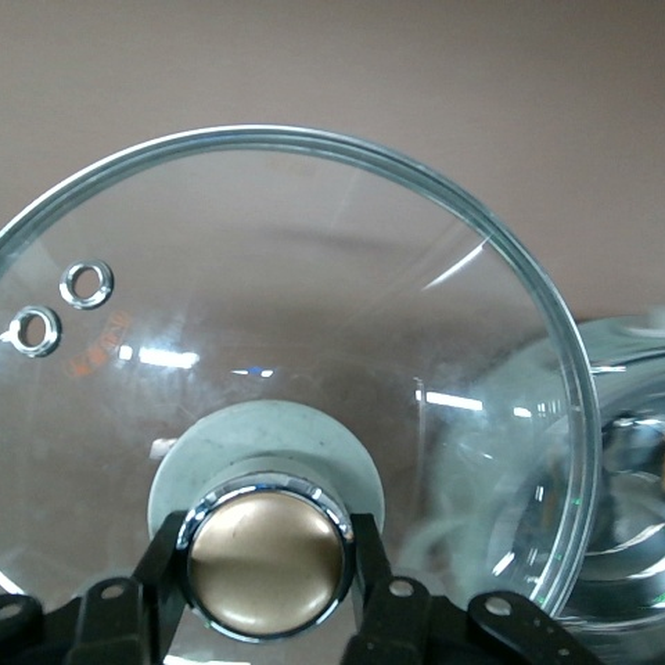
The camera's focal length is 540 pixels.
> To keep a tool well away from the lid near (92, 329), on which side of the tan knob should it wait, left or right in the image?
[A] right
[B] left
[A]
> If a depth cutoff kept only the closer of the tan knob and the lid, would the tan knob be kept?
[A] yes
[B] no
[A]
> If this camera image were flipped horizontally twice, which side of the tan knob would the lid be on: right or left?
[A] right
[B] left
[B]
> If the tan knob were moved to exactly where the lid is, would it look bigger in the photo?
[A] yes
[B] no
[B]
